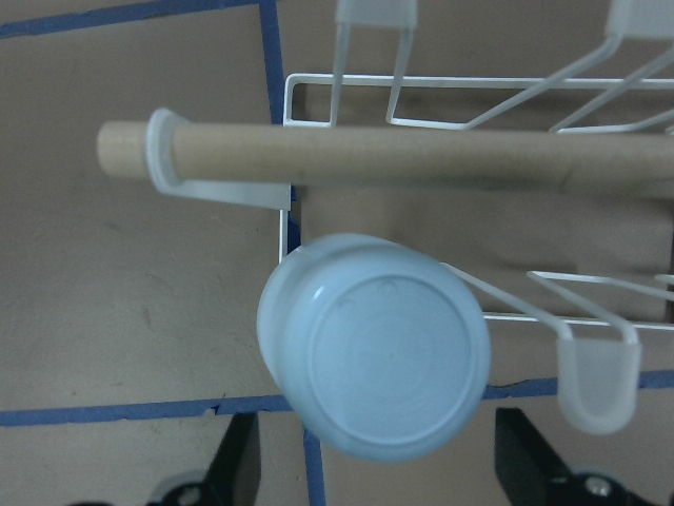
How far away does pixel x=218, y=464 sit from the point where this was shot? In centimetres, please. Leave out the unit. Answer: 12.0
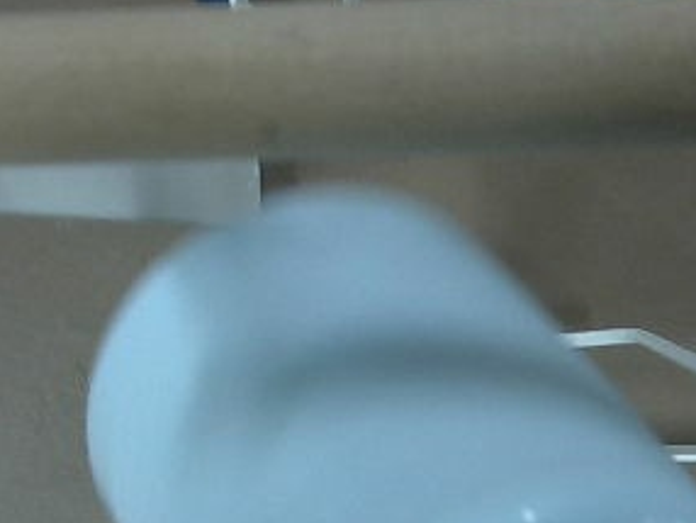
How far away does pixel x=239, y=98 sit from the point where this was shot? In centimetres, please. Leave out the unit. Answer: 9.7
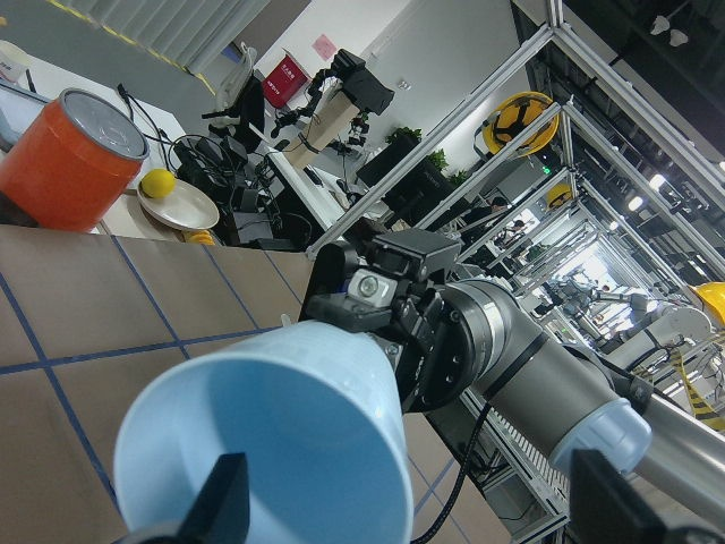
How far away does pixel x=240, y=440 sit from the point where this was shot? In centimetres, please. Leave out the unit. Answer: 22.6
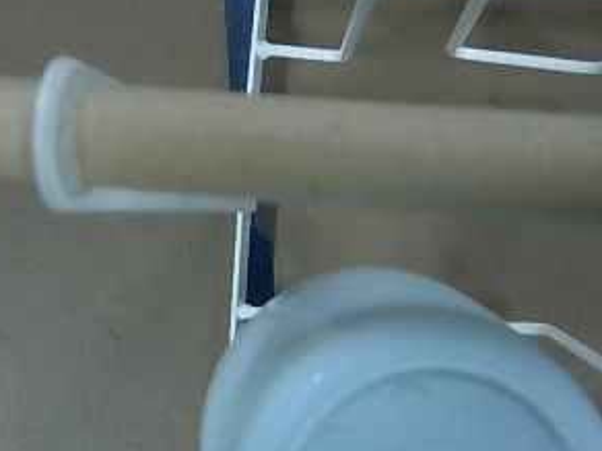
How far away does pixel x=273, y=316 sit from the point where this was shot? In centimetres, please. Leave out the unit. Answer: 18.0
